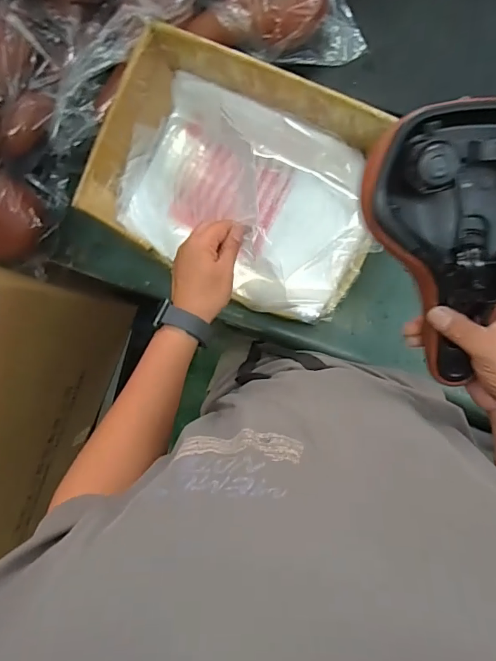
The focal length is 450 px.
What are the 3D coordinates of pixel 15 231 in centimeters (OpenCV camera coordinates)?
(-42.1, -17.9, 80.9)

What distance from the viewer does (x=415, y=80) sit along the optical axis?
797 millimetres

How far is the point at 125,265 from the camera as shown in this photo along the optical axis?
959 millimetres

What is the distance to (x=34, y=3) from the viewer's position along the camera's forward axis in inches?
27.39

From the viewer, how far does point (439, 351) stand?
431 mm

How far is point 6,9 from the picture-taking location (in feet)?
2.25

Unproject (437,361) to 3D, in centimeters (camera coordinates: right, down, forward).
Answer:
(18.5, 3.1, 43.7)

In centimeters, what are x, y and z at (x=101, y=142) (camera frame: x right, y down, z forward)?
(-21.8, -28.0, 66.6)

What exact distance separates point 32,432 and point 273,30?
0.87 m

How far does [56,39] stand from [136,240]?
1.239 feet

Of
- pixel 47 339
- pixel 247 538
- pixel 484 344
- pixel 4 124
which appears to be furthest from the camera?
pixel 47 339

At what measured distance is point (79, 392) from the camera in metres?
1.02

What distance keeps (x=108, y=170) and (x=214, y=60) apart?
227 mm

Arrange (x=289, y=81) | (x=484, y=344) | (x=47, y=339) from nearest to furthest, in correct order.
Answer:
(x=484, y=344)
(x=289, y=81)
(x=47, y=339)

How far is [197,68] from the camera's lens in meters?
0.71

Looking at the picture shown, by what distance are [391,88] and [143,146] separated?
1.513ft

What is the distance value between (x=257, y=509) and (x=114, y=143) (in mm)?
629

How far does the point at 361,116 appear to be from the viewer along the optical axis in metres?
0.61

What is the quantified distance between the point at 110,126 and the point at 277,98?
0.25 m

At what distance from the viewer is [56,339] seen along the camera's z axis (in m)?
0.91

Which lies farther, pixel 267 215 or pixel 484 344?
pixel 267 215

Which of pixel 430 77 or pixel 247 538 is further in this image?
pixel 430 77

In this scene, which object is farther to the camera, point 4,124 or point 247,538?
point 4,124
